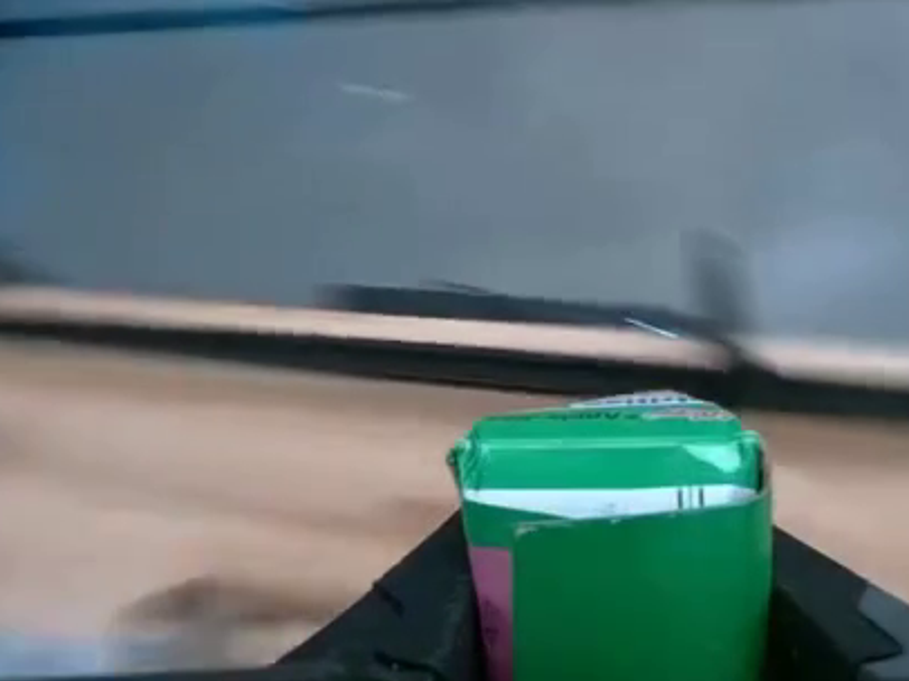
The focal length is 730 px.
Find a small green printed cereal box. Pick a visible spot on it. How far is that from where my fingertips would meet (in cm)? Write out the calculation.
Where the fingertips would meet: at (611, 528), depth: about 10.9 cm
Small green printed cereal box: at (623, 605), depth: about 7.6 cm
Forward = object depth - fingertip depth = 7.6 - 10.9 = -3.3 cm
Right of the fingertips: about -0.2 cm
Down from the fingertips: about 0.3 cm
Total distance = sqrt(forward^2 + right^2 + down^2) = sqrt((-3.3)^2 + (-0.2)^2 + 0.3^2) = 3.3 cm
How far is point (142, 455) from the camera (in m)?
0.47
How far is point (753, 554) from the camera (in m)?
0.08
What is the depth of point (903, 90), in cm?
122.1
